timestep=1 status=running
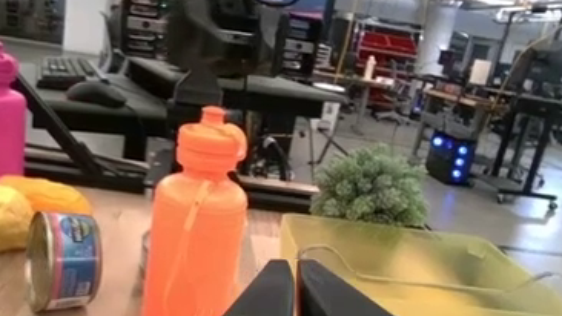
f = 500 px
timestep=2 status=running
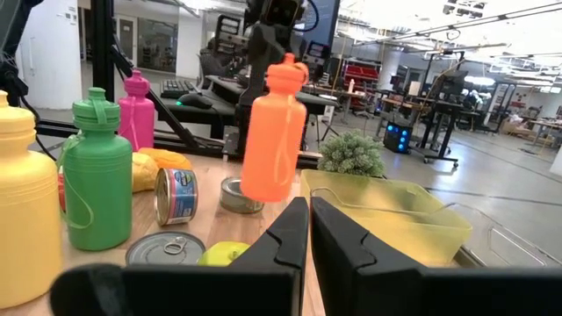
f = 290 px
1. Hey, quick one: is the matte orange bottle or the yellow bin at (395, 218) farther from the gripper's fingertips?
the yellow bin
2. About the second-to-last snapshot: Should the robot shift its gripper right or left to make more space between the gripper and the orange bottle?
right
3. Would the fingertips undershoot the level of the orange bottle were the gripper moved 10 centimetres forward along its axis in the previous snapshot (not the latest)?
yes
